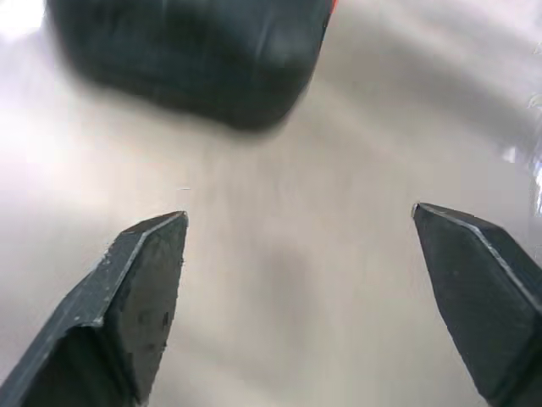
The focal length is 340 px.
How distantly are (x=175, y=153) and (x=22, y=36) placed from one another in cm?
10.4

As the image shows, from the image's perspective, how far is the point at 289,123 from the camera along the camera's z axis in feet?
0.672

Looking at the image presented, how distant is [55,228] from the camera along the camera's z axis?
0.421 feet

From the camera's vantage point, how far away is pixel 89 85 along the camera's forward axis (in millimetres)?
169

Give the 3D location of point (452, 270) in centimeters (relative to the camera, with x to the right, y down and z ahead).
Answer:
(4.3, 1.6, 7.9)

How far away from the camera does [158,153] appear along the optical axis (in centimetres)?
16.1

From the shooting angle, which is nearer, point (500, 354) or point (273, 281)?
point (500, 354)

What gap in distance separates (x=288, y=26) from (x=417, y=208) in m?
0.108

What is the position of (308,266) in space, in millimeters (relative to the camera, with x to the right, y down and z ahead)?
(17, 29, 154)

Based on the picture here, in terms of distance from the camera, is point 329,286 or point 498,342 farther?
point 329,286

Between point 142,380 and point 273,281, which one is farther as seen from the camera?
point 273,281

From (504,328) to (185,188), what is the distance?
0.427 feet

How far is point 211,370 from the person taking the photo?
11.1cm

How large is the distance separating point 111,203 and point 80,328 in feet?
0.312

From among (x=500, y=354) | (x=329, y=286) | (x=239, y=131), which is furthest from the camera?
(x=239, y=131)

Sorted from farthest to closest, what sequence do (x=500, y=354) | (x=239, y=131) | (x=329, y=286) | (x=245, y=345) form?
(x=239, y=131) > (x=329, y=286) > (x=245, y=345) > (x=500, y=354)

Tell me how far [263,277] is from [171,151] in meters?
0.077

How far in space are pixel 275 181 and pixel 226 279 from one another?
0.061m

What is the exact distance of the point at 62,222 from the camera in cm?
13.0

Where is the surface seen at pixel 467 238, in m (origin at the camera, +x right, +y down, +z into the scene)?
(0.043, 0.008, 0.073)

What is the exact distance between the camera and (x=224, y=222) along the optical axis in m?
0.153

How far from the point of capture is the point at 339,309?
0.144 m

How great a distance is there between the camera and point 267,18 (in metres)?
0.151
